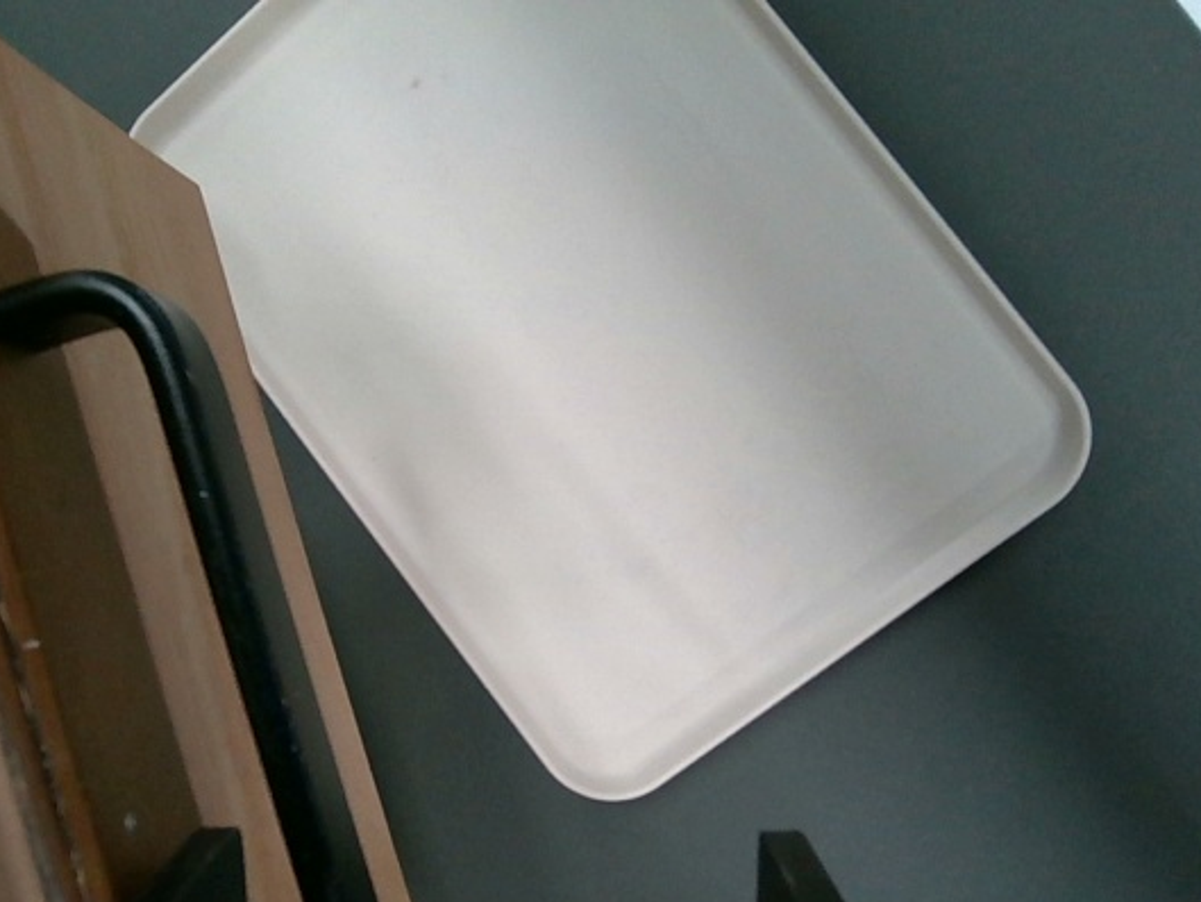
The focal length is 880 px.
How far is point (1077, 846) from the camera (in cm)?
37.2
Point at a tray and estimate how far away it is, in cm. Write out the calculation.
Pixel: (630, 341)
Opposite edges: (342, 489), (849, 110)
Size in the image = sqrt((849 - 342)^2 + (489 - 110)^2) = 633 px
True size: about 27.7 cm
Distance = focal length * true size / size in the image = 880 * 27.7 / 633 = 38.5 cm
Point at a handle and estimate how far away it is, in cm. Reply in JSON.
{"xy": [60, 307], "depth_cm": 15.1}
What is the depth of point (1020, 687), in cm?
37.2
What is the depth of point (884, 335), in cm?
37.2
